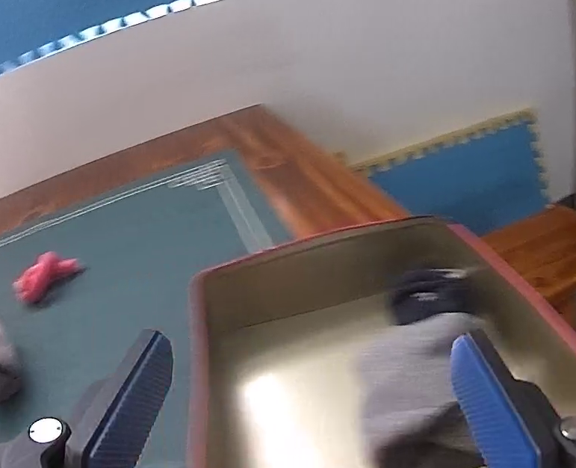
The camera depth at pixel (x=551, y=390) is 20.8 cm.
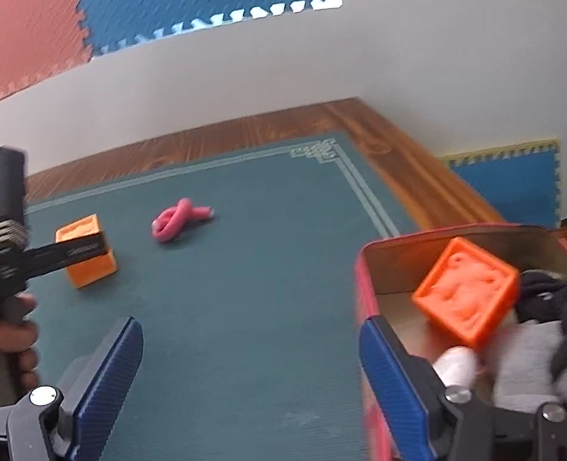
The camera depth at pixel (x=519, y=342) is 18.6 cm.
